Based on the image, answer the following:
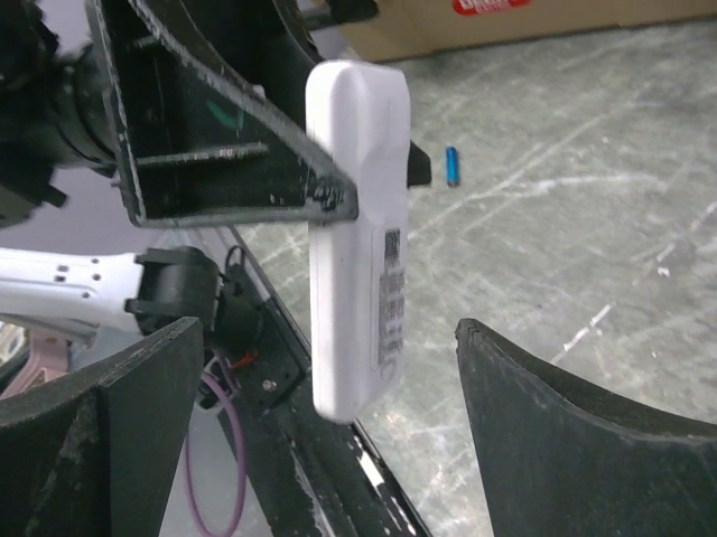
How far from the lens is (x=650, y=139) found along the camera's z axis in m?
0.39

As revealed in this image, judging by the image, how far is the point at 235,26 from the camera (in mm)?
208

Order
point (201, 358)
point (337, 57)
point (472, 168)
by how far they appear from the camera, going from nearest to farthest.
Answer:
1. point (201, 358)
2. point (472, 168)
3. point (337, 57)

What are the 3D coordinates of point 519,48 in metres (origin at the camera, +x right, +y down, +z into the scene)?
(0.166, -0.228, 0.504)

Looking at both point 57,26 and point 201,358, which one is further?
point 57,26

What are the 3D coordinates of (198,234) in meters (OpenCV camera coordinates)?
(-0.233, -0.050, 0.701)

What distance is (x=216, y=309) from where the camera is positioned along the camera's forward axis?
0.47 m

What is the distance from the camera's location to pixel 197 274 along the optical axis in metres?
0.45

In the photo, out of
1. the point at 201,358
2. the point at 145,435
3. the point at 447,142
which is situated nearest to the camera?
the point at 145,435

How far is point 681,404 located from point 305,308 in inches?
13.49

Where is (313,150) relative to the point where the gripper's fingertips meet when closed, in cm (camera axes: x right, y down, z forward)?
(-0.5, -5.5, 0.3)

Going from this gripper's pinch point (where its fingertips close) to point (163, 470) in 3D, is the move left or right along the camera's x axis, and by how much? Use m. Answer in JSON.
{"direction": "left", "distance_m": 0.038}

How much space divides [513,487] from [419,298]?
353 millimetres

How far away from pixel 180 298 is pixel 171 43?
0.32 meters

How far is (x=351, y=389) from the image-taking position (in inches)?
7.08

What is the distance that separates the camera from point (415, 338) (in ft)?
1.44

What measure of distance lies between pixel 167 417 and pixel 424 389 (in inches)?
12.54

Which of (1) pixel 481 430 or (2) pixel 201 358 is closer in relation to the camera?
(1) pixel 481 430

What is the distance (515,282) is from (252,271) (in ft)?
1.07

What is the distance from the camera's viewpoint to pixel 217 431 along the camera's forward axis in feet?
1.71

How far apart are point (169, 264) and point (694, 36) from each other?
1.621 ft

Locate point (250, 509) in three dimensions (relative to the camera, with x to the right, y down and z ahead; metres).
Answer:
(-0.103, 0.229, 0.458)

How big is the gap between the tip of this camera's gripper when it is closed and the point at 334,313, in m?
0.02

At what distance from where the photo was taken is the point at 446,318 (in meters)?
0.43

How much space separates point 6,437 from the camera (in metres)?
0.06

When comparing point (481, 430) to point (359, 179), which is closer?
point (481, 430)

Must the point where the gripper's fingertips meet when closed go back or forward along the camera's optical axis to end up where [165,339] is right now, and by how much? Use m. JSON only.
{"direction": "back", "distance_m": 0.029}
